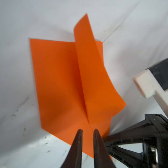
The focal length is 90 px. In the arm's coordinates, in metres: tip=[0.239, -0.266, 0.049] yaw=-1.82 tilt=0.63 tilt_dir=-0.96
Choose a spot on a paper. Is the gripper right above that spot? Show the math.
Paper: at (59, 81)
Spot straight below the gripper: (73, 120)
Offset right in the picture ≈ -0.019 m
Offset up in the picture ≈ 0.052 m
Picture right, in the arm's axes = (cos(yaw), sin(yaw)) = (cos(-1.82), sin(-1.82)) = (-0.247, -0.969)
Picture up, in the arm's axes = (-sin(yaw), cos(yaw)) = (0.969, -0.247)
Move = offset right * picture right + offset up * picture up = -0.019 * (-0.247, -0.969) + 0.052 * (0.969, -0.247) = (0.055, 0.006) m
Target = tip + move = (0.239, -0.266) + (0.055, 0.006) = (0.294, -0.260) m
Distance to move = sqrt(0.055^2 + 0.006^2) = 0.055 m
Lined up (within 0.02 m)? 0.055 >= 0.02, so no
